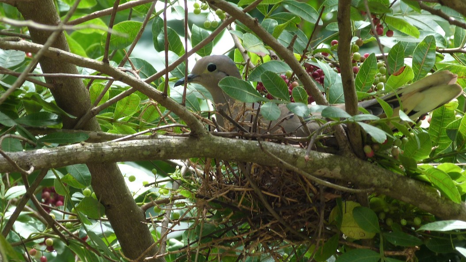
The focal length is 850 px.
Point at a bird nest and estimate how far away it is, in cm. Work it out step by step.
Location: (263, 203)
Opposite edges: (196, 191), (328, 214)
Apparent size = √((328 − 196)² + (214 − 191)²) = 134 px
Real size ≈ 11.9 cm
Depth = focal length × real size / apparent size = 850 × 11.9 / 134 = 75.5 cm
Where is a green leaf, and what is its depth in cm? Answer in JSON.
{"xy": [451, 225], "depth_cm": 65.0}
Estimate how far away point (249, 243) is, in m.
0.786
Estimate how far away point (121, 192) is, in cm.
86.0
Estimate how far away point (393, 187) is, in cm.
70.3
